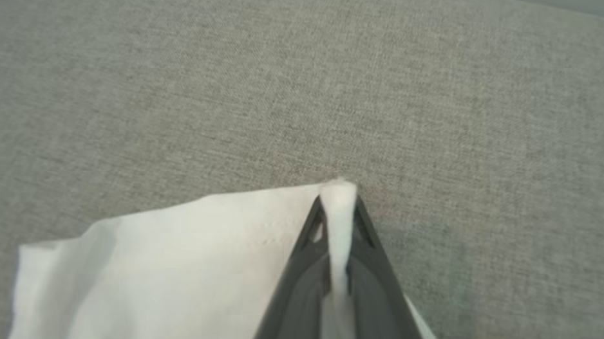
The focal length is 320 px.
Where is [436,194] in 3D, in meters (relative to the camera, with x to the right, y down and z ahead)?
(0.049, 0.009, 0.112)

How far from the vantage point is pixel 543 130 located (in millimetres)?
118

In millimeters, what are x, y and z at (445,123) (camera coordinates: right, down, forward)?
(57, -18, 123)

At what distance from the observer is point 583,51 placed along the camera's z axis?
5.17 inches

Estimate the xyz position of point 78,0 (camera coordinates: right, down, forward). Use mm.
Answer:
(-112, -85, 164)

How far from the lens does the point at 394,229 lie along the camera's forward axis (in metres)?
0.11

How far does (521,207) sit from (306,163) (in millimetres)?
79

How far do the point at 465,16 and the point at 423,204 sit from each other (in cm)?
9.9

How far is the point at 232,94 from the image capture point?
0.443 feet

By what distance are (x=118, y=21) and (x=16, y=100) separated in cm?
5.6

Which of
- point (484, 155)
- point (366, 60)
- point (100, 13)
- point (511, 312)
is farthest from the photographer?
point (100, 13)

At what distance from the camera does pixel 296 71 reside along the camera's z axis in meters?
0.14

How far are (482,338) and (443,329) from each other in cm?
1.2

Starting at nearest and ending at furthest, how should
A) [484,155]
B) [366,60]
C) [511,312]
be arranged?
1. [511,312]
2. [484,155]
3. [366,60]

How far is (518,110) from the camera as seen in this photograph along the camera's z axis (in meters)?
0.12

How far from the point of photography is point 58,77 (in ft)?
0.47

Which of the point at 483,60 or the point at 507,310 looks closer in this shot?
the point at 507,310

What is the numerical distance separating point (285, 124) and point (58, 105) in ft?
0.32

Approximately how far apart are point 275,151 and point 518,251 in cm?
9.3

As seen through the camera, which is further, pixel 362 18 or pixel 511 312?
pixel 362 18

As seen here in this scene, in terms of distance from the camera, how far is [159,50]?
147 mm

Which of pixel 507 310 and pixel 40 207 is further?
pixel 40 207

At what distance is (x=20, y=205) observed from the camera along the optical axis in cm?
12.2
